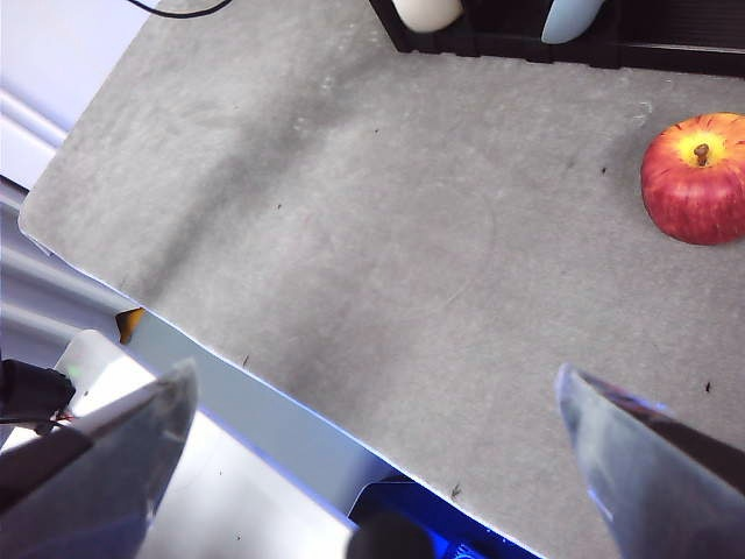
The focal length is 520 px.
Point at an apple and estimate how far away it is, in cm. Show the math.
Pixel: (694, 162)
Edge pixels: (693, 118), (693, 242)
Span in the image = 242 - 118 = 124 px
True span: about 7.2 cm
Depth = focal length * true span / span in the image = 520 * 7.2 / 124 = 30.2 cm
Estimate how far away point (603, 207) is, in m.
0.374
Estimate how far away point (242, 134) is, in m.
0.603
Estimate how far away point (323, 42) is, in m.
0.601
